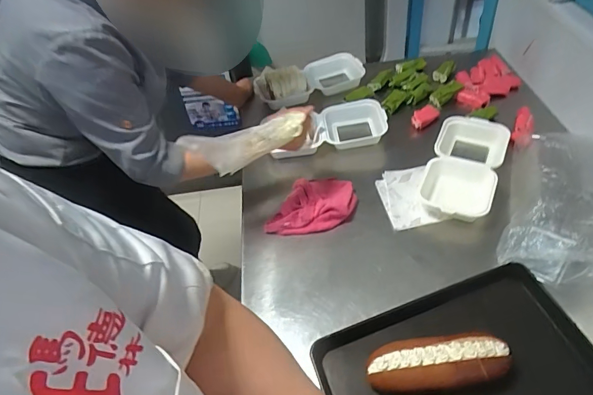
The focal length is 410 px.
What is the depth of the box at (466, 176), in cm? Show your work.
Edge pixels: (477, 118), (450, 217)
Physical span ~ 21.7 cm
Apparent span = sqrt((477 - 450)**2 + (217 - 118)**2) = 103 px
Distance from the camera = focal length * physical span / apparent span = 410 * 21.7 / 103 = 86.4 cm
